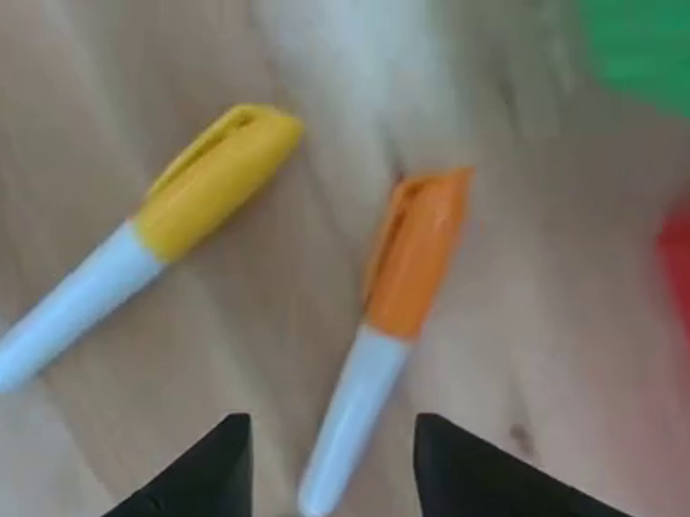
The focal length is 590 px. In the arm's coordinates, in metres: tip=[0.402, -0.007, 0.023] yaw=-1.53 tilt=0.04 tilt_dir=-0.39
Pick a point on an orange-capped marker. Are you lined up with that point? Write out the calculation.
Orange-capped marker: at (380, 333)
Going straight down, the gripper lands at: (319, 366)
Error right in the picture ≈ 0.012 m
Error up in the picture ≈ 0.012 m
Picture right, in the arm's axes = (cos(yaw), sin(yaw)) = (cos(-1.53), sin(-1.53)) = (0.041, -0.999)
Picture up, in the arm's axes = (-sin(yaw), cos(yaw)) = (0.999, 0.041)
Move = error right × picture right + error up × picture up = 0.012 × (0.041, -0.999) + 0.012 × (0.999, 0.041) = (0.012, -0.011) m
Goal = tip + move = (0.402, -0.007) + (0.012, -0.011) = (0.414, -0.018) m
Distance to move = √(0.012² + (-0.011)²) = 0.016 m
Lined up (within 0.02 m)? 0.016 < 0.02, so yes
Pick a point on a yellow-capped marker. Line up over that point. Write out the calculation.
Yellow-capped marker: at (143, 242)
Going straight down, the gripper lands at: (319, 366)
Error right in the picture ≈ -0.038 m
Error up in the picture ≈ 0.031 m
Picture right, in the arm's axes = (cos(yaw), sin(yaw)) = (cos(-1.53), sin(-1.53)) = (0.041, -0.999)
Picture up, in the arm's axes = (-sin(yaw), cos(yaw)) = (0.999, 0.041)
Move = error right × picture right + error up × picture up = -0.038 × (0.041, -0.999) + 0.031 × (0.999, 0.041) = (0.029, 0.039) m
Goal = tip + move = (0.402, -0.007) + (0.029, 0.039) = (0.431, 0.032) m
Distance to move = √(0.029² + 0.039²) = 0.049 m
Lined up to begin with (within 0.02 m)? 0.049 ≥ 0.02, so no
